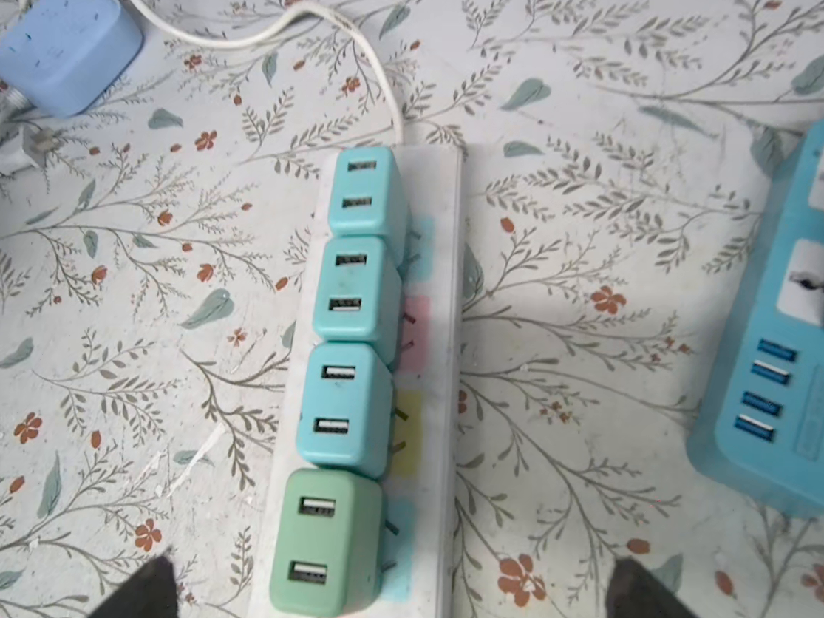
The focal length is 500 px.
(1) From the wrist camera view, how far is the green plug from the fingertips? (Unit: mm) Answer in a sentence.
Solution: It measures 70 mm.
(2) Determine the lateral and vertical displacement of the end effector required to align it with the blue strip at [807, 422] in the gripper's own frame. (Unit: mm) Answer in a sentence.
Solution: Shift 153 mm right and 31 mm down.
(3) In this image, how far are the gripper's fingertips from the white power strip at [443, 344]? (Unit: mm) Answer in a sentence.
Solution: I'd put it at 134 mm.
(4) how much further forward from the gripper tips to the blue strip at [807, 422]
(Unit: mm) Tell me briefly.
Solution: Close to 79 mm.
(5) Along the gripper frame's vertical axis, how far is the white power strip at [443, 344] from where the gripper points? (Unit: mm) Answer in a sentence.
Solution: The gripper should go 29 mm down.
